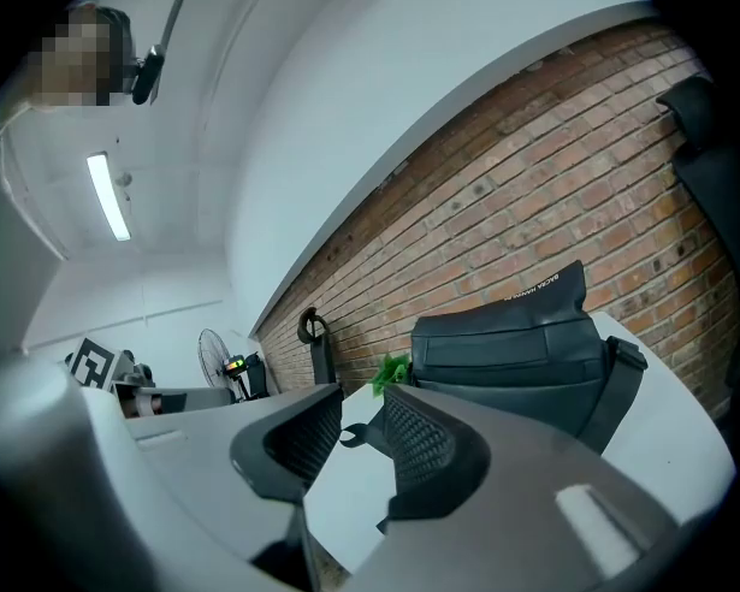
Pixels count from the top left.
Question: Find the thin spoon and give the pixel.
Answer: Not in frame

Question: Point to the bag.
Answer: (510, 353)

